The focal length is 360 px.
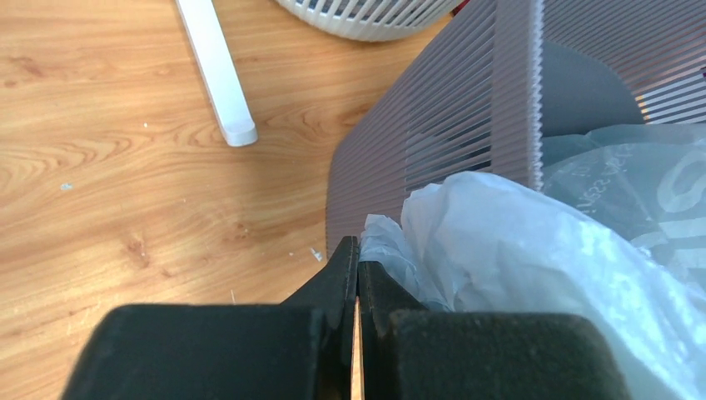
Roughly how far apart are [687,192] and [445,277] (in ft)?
0.58

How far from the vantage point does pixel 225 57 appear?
343 millimetres

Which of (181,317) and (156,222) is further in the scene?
(156,222)

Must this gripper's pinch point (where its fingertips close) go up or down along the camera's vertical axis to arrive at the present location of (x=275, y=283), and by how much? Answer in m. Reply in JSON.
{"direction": "down", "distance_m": 0.062}

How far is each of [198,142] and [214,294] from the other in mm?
148

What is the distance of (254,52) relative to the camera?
374 mm

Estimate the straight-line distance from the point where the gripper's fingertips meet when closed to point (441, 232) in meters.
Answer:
0.05

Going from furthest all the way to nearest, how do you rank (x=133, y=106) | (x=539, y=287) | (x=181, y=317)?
1. (x=133, y=106)
2. (x=539, y=287)
3. (x=181, y=317)

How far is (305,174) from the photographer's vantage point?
384 millimetres

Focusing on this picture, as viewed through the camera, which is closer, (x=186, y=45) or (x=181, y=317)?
(x=181, y=317)

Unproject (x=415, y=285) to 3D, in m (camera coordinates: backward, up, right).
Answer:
(-0.116, -0.026, 0.018)

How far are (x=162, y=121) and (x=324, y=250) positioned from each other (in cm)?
20.2

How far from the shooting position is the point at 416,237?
0.12 m

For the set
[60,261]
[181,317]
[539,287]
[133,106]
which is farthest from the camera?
[133,106]

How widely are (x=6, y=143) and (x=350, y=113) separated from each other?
30.8 centimetres

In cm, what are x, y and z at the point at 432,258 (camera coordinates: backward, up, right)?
(-11.5, -1.8, 2.3)

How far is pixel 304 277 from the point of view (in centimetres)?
37.4

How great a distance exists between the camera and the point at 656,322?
8.2cm

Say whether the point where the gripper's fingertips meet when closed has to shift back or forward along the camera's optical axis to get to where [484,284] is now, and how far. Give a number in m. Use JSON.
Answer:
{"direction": "back", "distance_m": 0.049}

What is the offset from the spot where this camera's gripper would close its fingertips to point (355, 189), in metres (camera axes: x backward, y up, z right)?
(-0.162, 0.031, -0.003)

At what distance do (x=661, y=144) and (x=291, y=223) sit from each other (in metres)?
0.30

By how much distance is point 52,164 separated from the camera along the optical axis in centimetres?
30.4

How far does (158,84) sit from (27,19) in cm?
10.9

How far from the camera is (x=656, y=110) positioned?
0.40 meters

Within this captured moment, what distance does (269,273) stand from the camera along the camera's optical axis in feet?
1.19

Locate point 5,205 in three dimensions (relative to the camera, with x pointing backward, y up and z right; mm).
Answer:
(-290, -1, -289)

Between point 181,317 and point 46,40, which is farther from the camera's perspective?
point 46,40
